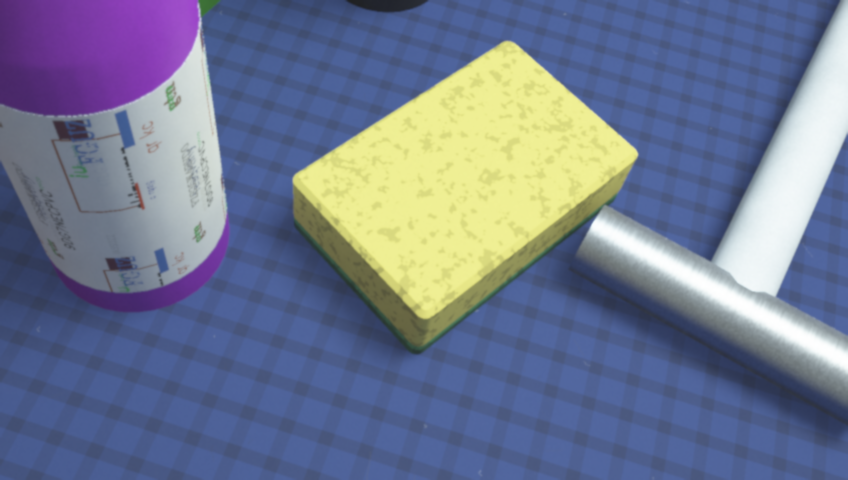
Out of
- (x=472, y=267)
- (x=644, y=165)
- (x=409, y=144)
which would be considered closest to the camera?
(x=472, y=267)

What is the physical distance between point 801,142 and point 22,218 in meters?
0.287

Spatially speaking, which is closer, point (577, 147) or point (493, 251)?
point (493, 251)

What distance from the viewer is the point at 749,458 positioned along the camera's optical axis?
31.1cm

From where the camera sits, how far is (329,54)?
380 mm

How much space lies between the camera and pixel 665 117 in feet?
1.254

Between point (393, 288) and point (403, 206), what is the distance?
0.030 metres

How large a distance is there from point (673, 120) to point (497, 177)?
10.4 cm

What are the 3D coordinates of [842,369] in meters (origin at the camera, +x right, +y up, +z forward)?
(0.137, -0.042, 0.303)

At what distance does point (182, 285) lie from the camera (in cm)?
31.0

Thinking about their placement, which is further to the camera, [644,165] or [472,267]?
[644,165]

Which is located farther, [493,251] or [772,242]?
[772,242]

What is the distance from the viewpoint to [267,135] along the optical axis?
0.356 meters

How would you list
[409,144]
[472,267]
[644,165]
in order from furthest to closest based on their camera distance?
1. [644,165]
2. [409,144]
3. [472,267]

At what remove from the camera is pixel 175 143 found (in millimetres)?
251

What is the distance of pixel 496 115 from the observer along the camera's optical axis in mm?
333

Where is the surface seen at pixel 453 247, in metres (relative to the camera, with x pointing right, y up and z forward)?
(0.010, -0.002, 0.303)

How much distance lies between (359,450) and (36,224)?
122 millimetres

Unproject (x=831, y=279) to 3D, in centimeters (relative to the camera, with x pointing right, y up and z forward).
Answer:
(15.4, -1.5, 35.0)

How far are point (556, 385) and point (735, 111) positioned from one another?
0.152 m

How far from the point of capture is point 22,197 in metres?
0.267

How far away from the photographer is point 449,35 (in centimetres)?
39.2

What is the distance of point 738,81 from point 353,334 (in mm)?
204
